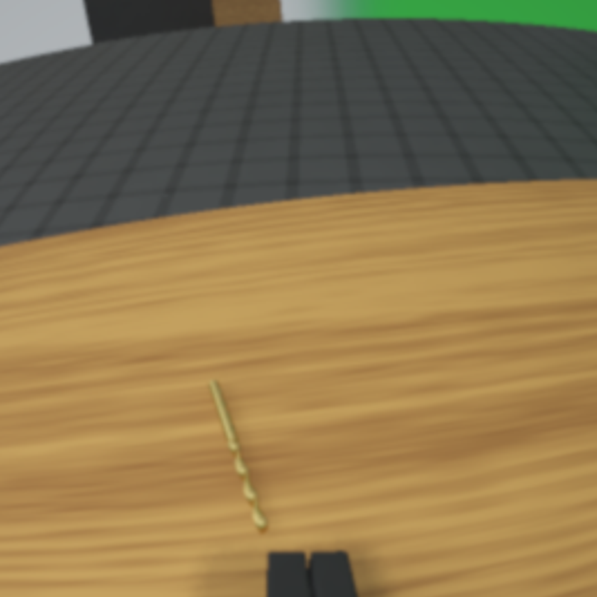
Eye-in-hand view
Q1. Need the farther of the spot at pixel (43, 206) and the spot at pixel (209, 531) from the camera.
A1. The spot at pixel (43, 206).

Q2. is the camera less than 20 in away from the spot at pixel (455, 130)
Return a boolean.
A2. True

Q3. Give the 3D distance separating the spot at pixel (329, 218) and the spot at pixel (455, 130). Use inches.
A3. Approximately 5.7 in.

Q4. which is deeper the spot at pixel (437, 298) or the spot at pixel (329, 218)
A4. The spot at pixel (329, 218).

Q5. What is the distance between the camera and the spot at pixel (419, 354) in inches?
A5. Approximately 8.3 in.

